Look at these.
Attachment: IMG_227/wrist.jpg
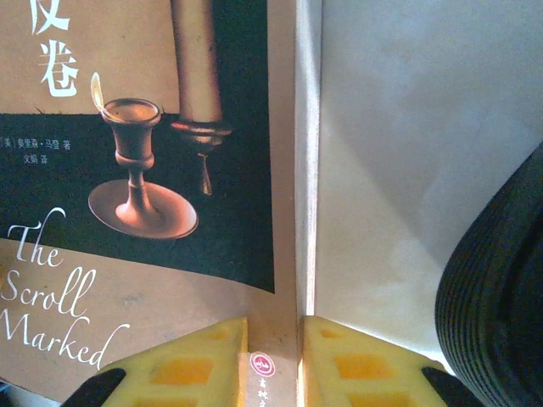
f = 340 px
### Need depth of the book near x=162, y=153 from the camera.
3.3 in

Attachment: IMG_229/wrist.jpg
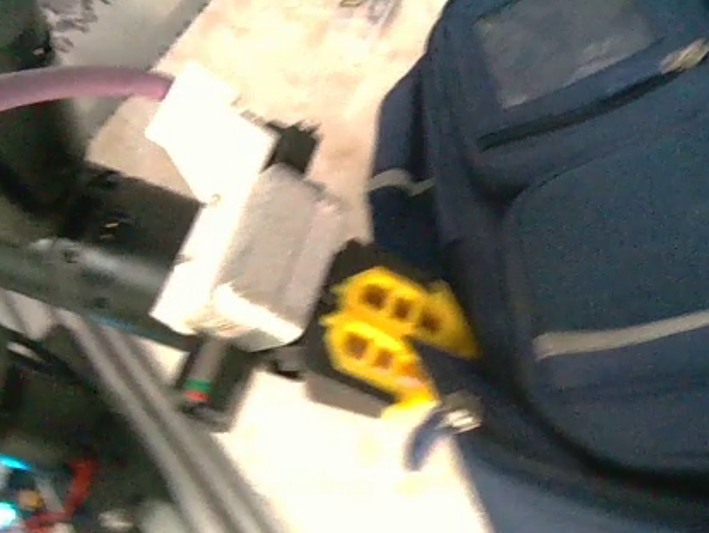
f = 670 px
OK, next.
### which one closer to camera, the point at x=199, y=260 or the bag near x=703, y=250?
the point at x=199, y=260

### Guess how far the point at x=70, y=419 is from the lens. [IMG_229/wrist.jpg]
17.6 in

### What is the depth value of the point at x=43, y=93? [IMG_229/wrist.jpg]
7.0 in

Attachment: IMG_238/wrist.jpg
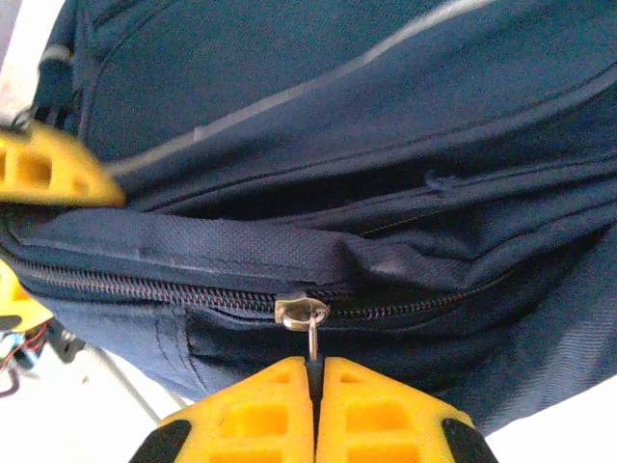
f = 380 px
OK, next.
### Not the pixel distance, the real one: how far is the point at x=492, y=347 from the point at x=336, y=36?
5.2 in

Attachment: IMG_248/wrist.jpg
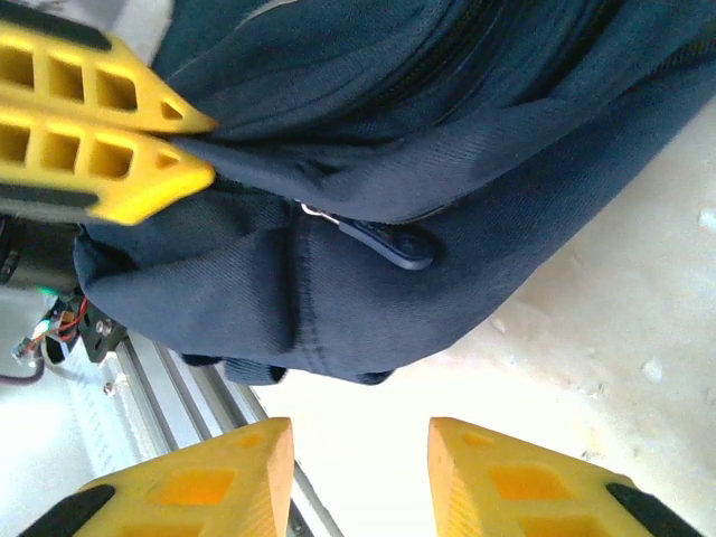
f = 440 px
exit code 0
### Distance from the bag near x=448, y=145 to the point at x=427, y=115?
1.0 in

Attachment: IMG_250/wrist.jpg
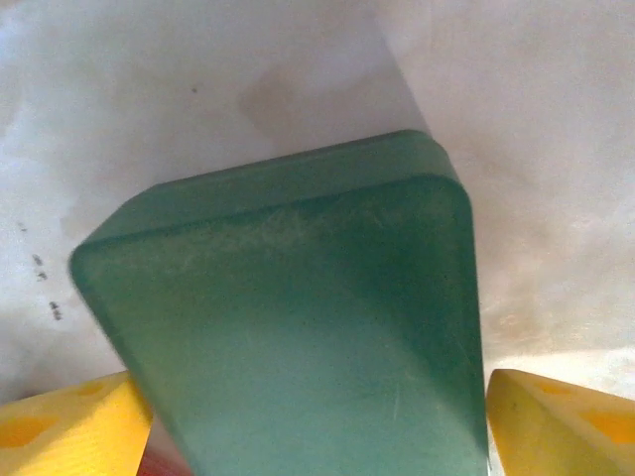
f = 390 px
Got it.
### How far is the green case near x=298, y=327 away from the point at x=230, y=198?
1.0 in

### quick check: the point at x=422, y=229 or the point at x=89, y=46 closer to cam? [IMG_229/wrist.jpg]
the point at x=422, y=229

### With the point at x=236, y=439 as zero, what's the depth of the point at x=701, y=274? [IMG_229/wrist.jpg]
-8.0 in

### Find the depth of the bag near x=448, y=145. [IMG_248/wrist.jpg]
4.3 in

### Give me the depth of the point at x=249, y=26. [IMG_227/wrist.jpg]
2.7 in

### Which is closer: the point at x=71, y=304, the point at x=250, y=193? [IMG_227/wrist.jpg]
the point at x=250, y=193

